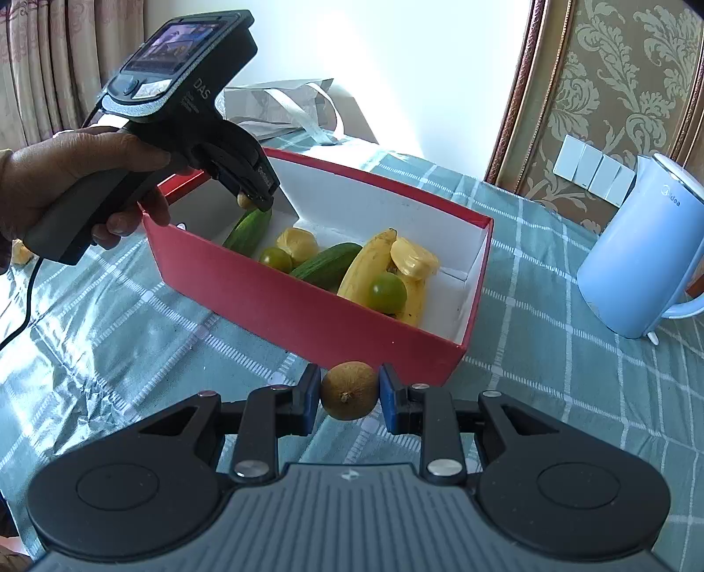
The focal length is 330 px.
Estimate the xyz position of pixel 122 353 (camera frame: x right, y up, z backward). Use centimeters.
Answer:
(-22.3, -6.0, -26.4)

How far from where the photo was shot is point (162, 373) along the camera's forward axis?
0.259 meters

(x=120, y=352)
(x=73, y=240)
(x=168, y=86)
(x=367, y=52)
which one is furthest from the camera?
(x=367, y=52)

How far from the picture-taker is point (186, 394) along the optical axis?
0.251 metres

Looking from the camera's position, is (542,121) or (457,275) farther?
(542,121)

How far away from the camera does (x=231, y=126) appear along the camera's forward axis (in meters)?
0.178

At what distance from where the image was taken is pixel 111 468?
4.6cm

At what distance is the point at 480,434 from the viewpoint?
0.270 ft

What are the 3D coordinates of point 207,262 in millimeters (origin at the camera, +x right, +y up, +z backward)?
(-118, 25, -256)

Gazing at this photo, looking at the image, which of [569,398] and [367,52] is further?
[367,52]

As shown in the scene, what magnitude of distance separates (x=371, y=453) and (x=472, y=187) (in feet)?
1.615

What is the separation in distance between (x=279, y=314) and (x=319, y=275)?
0.074m

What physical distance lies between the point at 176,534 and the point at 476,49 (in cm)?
78.4

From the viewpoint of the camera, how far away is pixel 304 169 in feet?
1.213

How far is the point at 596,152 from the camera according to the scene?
462 millimetres

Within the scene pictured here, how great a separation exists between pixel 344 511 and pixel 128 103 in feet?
0.636

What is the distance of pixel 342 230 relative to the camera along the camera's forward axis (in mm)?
405

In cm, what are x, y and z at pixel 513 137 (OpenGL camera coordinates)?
(32.1, 30.2, -53.3)

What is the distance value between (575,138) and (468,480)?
679 mm

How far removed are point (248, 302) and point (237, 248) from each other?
0.092m

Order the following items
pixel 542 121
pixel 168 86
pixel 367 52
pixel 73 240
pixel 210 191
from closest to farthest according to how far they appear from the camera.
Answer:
1. pixel 168 86
2. pixel 73 240
3. pixel 210 191
4. pixel 542 121
5. pixel 367 52

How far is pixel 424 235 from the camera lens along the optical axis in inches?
14.08

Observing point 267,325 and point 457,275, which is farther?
point 457,275
